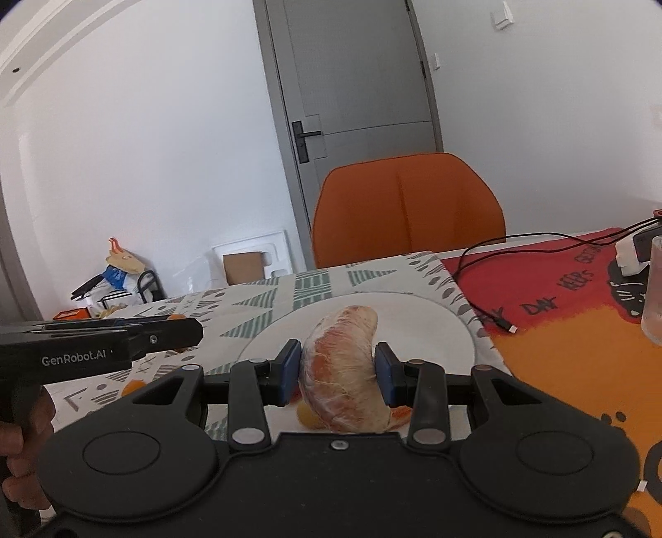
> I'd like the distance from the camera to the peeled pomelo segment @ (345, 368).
11.9 centimeters or so.
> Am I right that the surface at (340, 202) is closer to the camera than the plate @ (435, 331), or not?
No
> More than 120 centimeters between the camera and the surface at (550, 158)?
No
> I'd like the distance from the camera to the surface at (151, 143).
Maybe 147.7 centimeters.
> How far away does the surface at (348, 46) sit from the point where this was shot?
Approximately 134.1 centimeters.
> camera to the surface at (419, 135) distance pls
The surface at (419, 135) sits about 154.1 centimeters away.
